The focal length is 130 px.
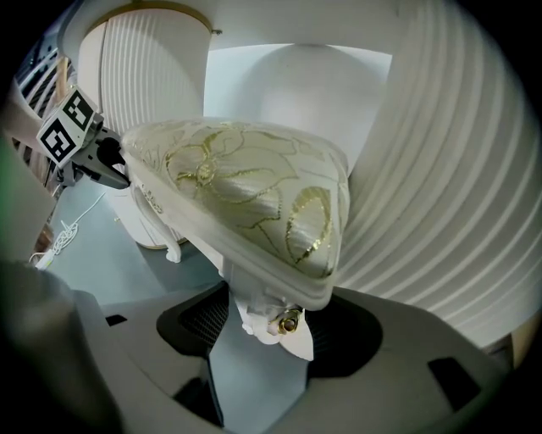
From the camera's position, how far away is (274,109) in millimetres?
398

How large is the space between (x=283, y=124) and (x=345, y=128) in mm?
220

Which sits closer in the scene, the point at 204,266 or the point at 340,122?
the point at 340,122

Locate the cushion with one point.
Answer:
(246, 191)

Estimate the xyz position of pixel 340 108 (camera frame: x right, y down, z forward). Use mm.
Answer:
(220, -340, 295)

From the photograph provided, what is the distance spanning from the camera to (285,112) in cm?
38.6

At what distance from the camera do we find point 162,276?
0.34 meters

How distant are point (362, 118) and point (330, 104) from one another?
4.25 inches

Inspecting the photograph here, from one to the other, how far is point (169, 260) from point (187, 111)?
1.629ft

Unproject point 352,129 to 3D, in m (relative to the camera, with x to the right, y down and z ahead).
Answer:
(0.260, -0.276, 0.310)

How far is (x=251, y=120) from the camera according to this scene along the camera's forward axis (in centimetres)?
46.0

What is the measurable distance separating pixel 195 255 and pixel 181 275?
0.09 meters

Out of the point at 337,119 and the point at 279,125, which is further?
the point at 279,125

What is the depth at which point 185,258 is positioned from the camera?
0.41m

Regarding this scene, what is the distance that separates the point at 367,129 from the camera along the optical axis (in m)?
0.28

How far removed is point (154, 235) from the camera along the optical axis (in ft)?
1.20

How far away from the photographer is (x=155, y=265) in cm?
35.7
